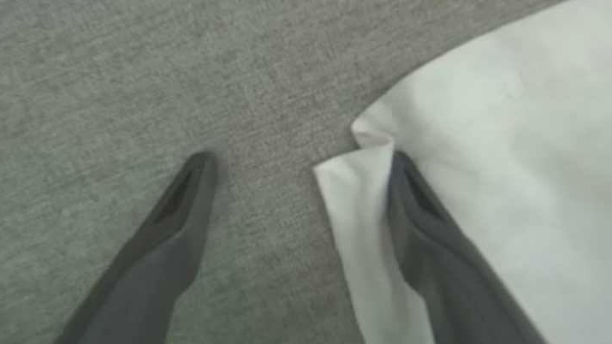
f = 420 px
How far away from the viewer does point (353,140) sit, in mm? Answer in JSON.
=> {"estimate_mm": 98}
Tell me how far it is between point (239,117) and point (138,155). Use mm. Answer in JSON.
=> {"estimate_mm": 24}
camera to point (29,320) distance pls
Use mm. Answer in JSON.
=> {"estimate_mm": 95}
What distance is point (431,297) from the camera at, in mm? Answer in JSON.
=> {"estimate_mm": 79}
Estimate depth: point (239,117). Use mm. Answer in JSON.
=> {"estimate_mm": 94}
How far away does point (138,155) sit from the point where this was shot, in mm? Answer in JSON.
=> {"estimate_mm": 93}
